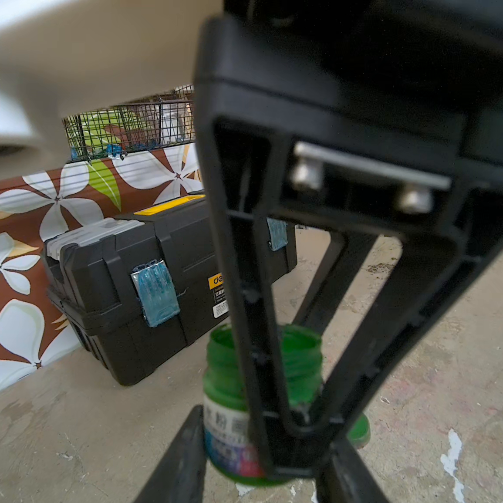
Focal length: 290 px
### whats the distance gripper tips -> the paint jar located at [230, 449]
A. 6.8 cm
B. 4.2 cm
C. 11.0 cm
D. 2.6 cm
D

